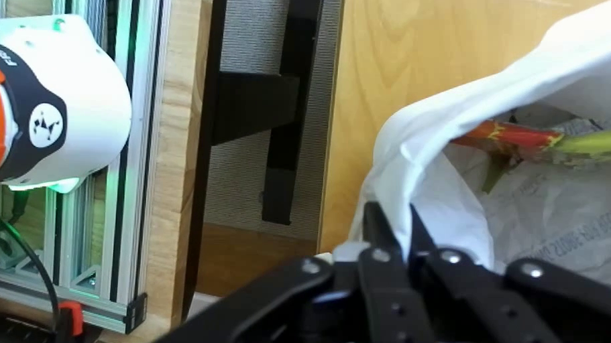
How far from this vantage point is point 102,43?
0.512m

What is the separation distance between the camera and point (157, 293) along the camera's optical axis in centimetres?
58.2

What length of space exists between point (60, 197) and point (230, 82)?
0.846 feet

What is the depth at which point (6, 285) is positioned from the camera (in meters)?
0.583

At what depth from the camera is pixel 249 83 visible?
0.752 metres

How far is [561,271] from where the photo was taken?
0.119 m

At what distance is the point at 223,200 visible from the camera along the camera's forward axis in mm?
1325

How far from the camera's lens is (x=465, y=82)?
43.8cm

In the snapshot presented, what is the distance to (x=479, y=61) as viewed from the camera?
0.433 meters

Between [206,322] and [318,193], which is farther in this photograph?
[318,193]

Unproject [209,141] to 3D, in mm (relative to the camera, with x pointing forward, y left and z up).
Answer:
(614, 120, 37)

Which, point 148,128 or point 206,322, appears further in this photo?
point 148,128

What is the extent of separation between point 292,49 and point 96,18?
678mm

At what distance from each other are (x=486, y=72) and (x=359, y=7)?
12.6 centimetres

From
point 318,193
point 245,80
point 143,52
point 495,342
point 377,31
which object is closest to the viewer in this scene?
point 495,342

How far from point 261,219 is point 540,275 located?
1210 mm

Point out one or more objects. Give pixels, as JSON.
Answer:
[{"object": "white liner", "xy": [448, 111]}]

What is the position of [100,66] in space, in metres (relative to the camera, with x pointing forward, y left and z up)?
(0.486, 0.202, 0.103)
